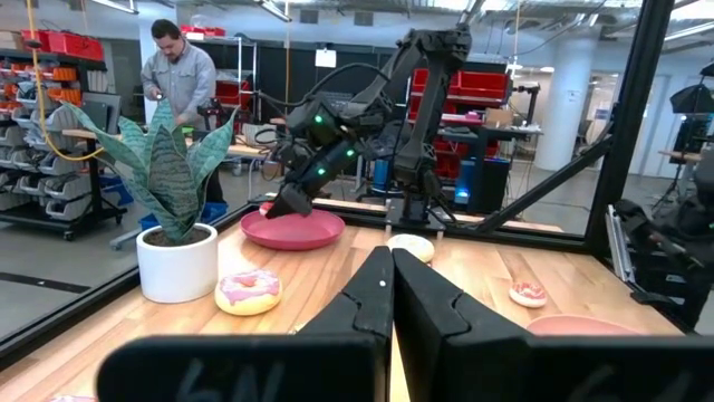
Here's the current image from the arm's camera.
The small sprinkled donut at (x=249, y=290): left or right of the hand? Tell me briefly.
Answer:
Left!
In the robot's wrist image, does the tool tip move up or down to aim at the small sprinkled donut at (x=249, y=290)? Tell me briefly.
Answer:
Down, in its own frame.
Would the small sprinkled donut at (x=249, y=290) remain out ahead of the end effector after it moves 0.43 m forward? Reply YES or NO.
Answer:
NO
